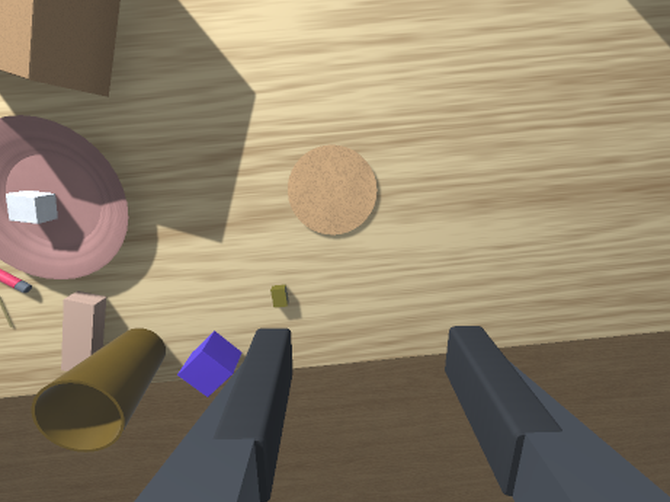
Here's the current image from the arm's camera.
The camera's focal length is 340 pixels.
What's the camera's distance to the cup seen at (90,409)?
38.2 cm
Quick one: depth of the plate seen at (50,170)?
37.5 cm
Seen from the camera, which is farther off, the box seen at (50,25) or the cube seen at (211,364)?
the cube
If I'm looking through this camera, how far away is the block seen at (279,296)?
41.1 cm
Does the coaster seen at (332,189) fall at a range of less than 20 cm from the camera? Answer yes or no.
no
